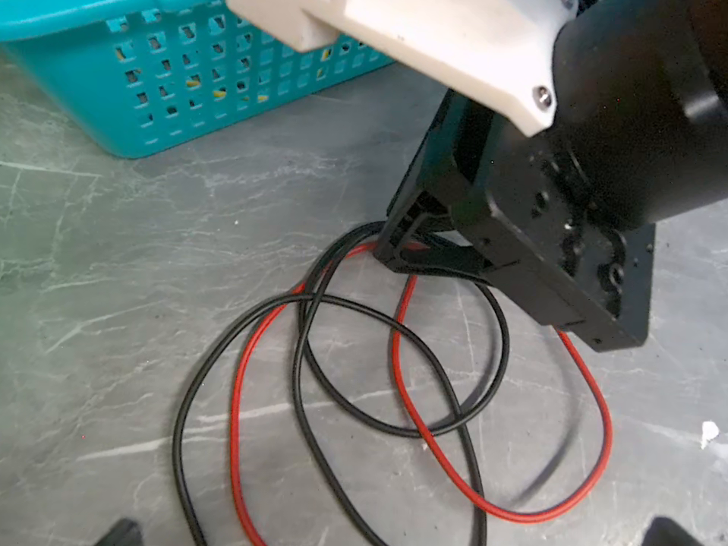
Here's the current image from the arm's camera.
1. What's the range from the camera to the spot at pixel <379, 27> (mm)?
around 114 mm
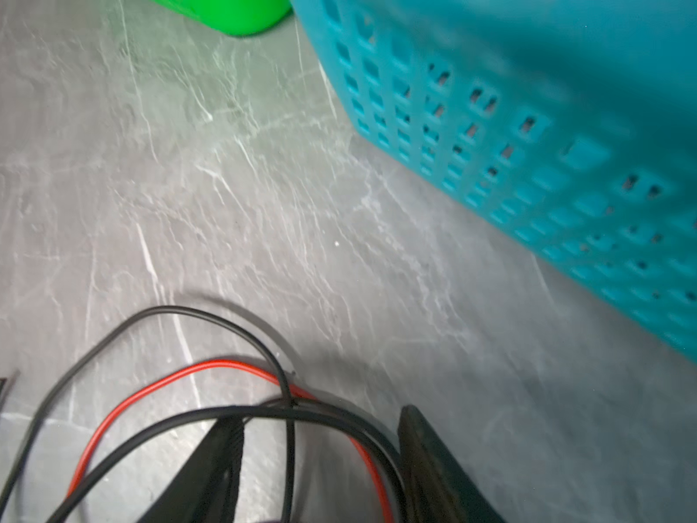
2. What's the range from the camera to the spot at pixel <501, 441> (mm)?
around 113 mm
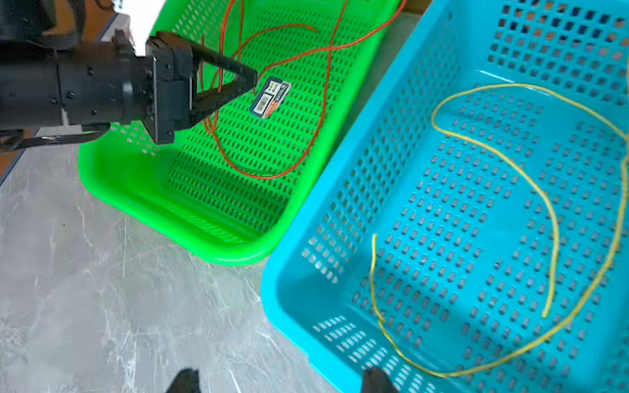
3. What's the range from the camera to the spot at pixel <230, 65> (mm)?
around 322 mm
